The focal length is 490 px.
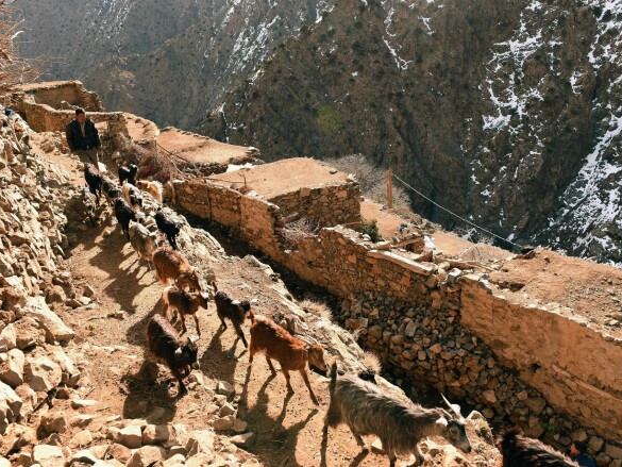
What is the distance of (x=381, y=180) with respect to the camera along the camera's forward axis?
42.4 m

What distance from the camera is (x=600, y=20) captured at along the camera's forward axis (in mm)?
51263

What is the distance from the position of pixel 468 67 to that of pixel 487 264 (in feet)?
167

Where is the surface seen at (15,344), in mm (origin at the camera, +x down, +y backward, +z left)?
(998, -4491, 2669)

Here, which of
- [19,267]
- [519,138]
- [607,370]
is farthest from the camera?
[519,138]

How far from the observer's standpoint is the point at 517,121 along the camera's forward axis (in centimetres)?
5039

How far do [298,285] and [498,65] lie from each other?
52.0 meters

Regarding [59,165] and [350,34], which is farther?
[350,34]

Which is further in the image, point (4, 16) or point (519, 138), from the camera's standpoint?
point (519, 138)

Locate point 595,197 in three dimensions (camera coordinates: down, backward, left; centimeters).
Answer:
(-324, -4371, -2547)

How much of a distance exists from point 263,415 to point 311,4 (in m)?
76.3

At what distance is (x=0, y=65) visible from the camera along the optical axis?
6.76 m

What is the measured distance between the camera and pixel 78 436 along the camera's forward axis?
3990 mm

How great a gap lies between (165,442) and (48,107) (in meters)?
17.5

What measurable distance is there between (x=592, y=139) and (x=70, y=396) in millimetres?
54602

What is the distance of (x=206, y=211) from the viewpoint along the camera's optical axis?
536 inches

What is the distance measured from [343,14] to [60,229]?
5655 centimetres

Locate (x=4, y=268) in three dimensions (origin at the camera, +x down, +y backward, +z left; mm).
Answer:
(365, -5182, 3190)

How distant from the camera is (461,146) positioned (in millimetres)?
53304

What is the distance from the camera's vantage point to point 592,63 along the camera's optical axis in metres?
50.3

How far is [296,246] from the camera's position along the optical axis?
11811mm

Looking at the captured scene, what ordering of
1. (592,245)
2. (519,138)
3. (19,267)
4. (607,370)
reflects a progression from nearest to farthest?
(19,267), (607,370), (592,245), (519,138)
